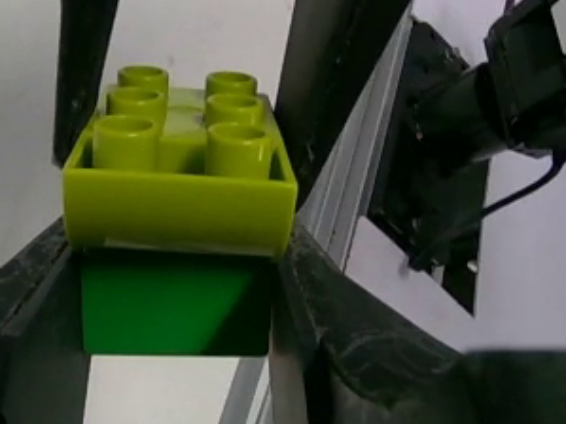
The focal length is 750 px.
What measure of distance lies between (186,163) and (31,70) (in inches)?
10.49

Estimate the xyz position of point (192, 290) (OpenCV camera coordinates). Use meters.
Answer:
(-0.014, 0.012, 0.118)

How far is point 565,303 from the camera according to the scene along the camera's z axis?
2.096 ft

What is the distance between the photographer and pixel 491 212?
56.4 centimetres

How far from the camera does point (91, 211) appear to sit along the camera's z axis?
0.334ft

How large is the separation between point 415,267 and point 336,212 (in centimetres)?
7.5

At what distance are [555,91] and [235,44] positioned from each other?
189mm

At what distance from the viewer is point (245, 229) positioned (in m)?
0.105

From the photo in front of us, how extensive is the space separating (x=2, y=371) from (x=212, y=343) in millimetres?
51

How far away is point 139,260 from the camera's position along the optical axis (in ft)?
0.376

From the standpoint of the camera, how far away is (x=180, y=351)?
12.4 centimetres

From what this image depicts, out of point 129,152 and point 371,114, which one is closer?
point 129,152

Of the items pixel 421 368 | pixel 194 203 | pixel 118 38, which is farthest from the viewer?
pixel 118 38

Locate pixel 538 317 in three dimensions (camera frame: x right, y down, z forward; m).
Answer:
(0.196, 0.080, 0.604)

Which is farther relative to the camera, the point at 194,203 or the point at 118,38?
the point at 118,38

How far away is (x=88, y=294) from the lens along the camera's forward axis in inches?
4.67

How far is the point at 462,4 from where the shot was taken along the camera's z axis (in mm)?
669
